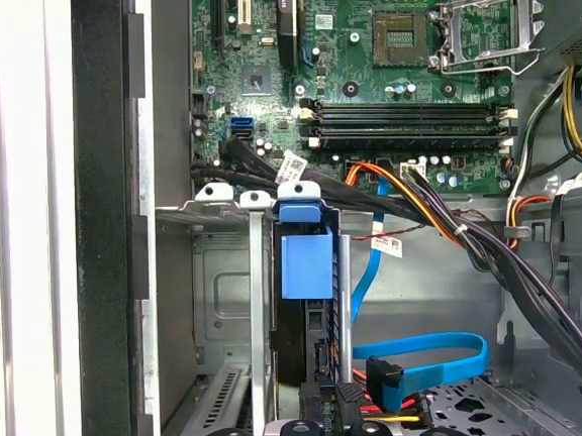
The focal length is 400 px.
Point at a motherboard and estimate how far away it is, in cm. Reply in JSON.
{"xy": [387, 61], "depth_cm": 30.7}
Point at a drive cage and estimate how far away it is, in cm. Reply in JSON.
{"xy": [258, 303], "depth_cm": 16.8}
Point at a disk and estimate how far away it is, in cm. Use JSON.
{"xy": [306, 264], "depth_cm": 16.6}
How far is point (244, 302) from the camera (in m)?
0.319
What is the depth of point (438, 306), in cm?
33.0
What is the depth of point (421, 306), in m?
0.329
